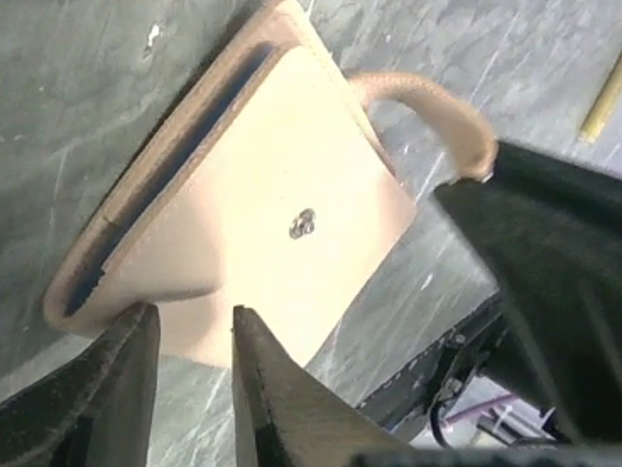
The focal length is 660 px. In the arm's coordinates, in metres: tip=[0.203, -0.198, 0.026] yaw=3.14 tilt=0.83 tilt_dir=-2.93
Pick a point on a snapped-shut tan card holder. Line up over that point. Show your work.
Snapped-shut tan card holder: at (262, 200)
Going straight down, the gripper lands at: (183, 292)
Gap right in the picture: about 0.023 m
Gap up in the picture: about 0.015 m
Picture right, in the arm's axes = (cos(yaw), sin(yaw)) = (cos(3.14), sin(3.14)) = (-1.000, 0.002)
Picture up, in the arm's axes = (-sin(yaw), cos(yaw)) = (-0.002, -1.000)
Move = gap right * picture right + gap up * picture up = 0.023 * (-1.000, 0.002) + 0.015 * (-0.002, -1.000) = (-0.023, -0.015) m
New position = tip + move = (0.203, -0.198) + (-0.023, -0.015) = (0.180, -0.213) m
Length of the move = sqrt((-0.023)^2 + (-0.015)^2) = 0.027 m
Lined up to begin with (within 0.02 m)? 0.027 >= 0.02, so no
